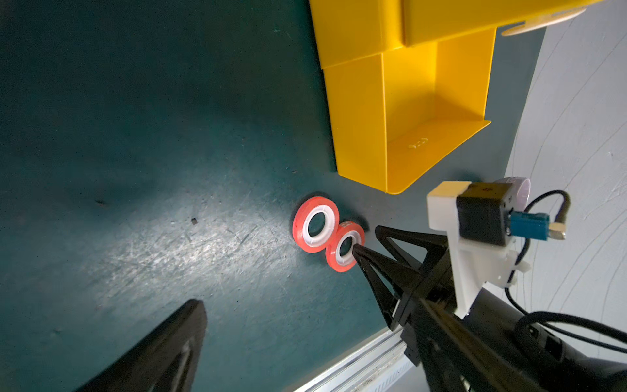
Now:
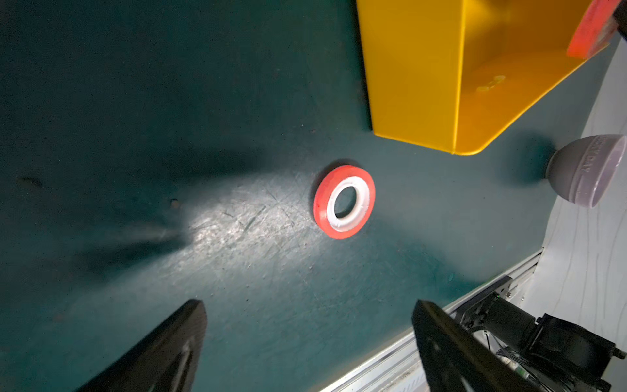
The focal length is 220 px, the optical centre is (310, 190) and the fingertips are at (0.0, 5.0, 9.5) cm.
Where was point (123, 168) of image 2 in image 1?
[162, 195]
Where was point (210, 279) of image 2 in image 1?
[211, 282]
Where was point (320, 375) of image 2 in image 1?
[293, 375]
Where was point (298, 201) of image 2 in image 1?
[281, 222]
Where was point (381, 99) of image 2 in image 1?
[343, 152]
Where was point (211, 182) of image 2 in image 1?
[220, 206]
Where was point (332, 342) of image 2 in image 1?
[304, 344]
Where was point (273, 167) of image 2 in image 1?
[265, 196]
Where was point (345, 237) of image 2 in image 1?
[316, 252]
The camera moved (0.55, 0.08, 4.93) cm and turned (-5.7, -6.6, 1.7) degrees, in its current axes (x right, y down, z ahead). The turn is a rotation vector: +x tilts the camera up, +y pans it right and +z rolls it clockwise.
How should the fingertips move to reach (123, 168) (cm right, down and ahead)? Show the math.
In image 1: (162, 195)
Lens distortion: small
Corrected for the turn = (162, 195) rotated by (5.7, 6.6, -1.7) degrees = (196, 177)
Shift in x = 196 − 123 = 73 px
Pixels from centre = 196 − 310 = -114 px
Depth = (focal length × move right − pixels from centre × move ahead) ÷ shift = (220 × 0.55 − (-114) × 4.93) ÷ 73 = (121 − (-562.02)) ÷ 73 = 683.02 ÷ 73 = 9.4 cm
Right of the camera = (x − centre x) × depth ÷ focal length = (123 − 310) × 9.4 ÷ 220 = -8.0 cm
Down from the camera = (y − centre y) × depth ÷ focal length = (168 − 190) × 9.4 ÷ 220 = -0.9 cm
From the fingertips = (right, down, depth) − fingertips = (-8.0, -0.9, 9.4) − (0.0, 5.0, 9.5) = (-8.0, -5.9, -0.1) cm
Between the fingers? no
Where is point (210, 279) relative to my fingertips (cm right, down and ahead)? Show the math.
In image 1: (211, 282)
Lens distortion: small
Corrected for the turn = (211, 282) rotated by (5.7, 6.6, -1.7) degrees = (245, 256)
Shift in x = 245 − 210 = 35 px
Pixels from centre = 245 − 310 = -65 px
Depth = (focal length × move right − pixels from centre × move ahead) ÷ shift = (220 × 0.55 − (-65) × 4.93) ÷ 35 = (121 − (-320.45)) ÷ 35 = 441.45 ÷ 35 = 12.6 cm
Right of the camera ≈ -5.7 cm
Down from the camera ≈ 4.8 cm
From the fingertips = (right, down, depth) − fingertips = (-5.7, 4.8, 12.6) − (0.0, 5.0, 9.5) = (-5.7, -0.2, 3.1) cm
Between the fingers? no
